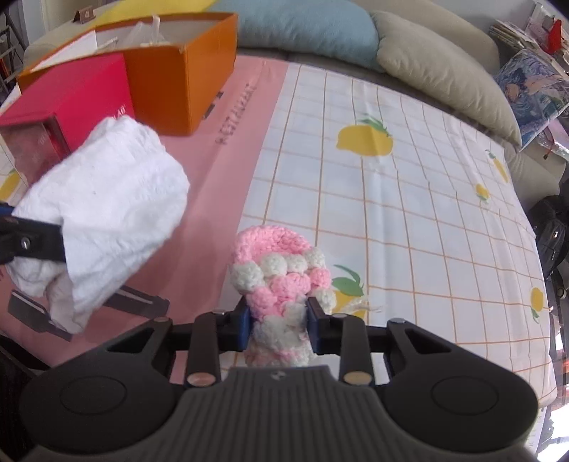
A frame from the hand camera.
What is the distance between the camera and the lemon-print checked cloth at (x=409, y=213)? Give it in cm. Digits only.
26.7
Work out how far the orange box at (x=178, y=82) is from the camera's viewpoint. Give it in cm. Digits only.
21.8
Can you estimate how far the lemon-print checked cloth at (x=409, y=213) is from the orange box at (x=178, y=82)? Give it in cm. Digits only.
27.9
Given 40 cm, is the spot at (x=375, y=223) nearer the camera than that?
yes
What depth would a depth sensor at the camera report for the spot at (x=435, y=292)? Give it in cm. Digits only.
22.1
